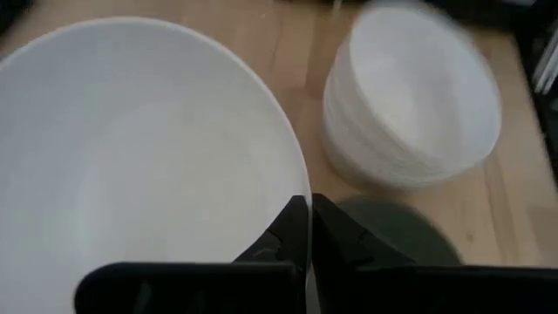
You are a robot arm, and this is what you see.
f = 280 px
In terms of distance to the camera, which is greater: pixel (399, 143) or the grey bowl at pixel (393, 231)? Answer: The grey bowl at pixel (393, 231)
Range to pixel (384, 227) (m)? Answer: 0.275 meters
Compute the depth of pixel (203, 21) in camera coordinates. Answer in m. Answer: 0.408 meters
